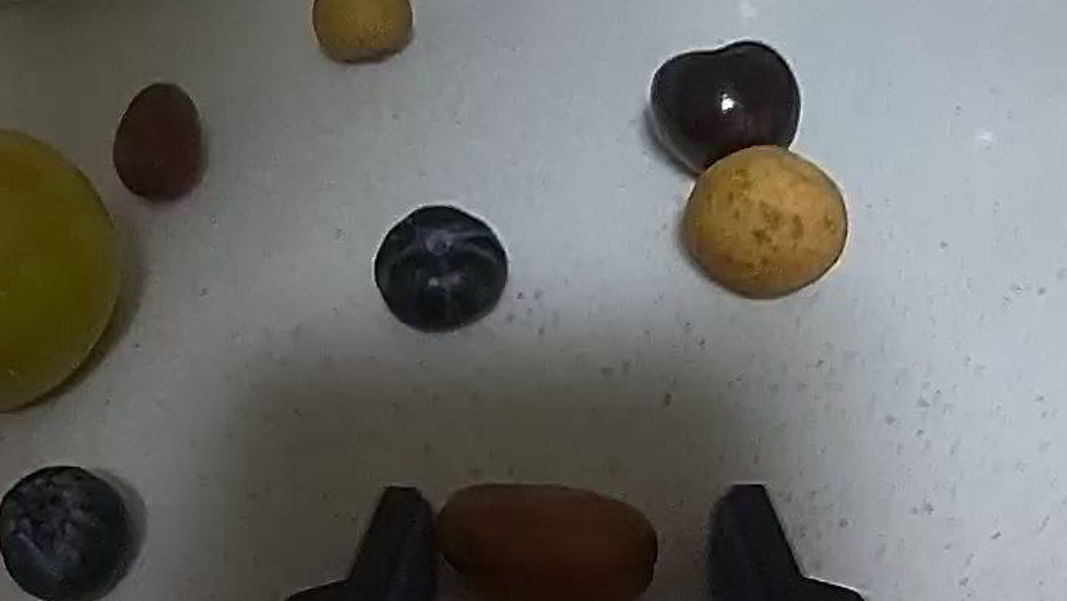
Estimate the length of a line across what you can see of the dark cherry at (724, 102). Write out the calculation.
Real span ≈ 2.9 cm
Edge pixels: (651, 125), (796, 81)
Span in pixels = √((796 - 651)² + (125 - 81)²) = 152 px
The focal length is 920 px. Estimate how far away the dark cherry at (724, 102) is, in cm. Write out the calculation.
Depth = focal length × real span / span in pixels = 920 × 2.9 / 152 = 17.6 cm
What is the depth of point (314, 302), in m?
0.162
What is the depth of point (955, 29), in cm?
22.4
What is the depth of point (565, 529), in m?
0.117
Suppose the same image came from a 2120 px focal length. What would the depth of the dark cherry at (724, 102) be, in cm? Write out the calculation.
Depth = focal length × real span / span in pixels = 2120 × 2.9 / 152 = 40.4 cm
